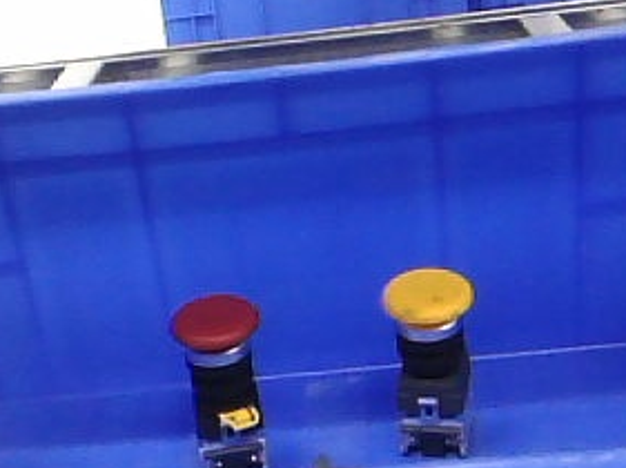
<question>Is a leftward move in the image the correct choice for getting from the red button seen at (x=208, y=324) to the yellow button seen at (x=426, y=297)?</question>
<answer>no</answer>
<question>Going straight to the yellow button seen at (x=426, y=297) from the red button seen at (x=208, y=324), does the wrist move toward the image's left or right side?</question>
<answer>right</answer>
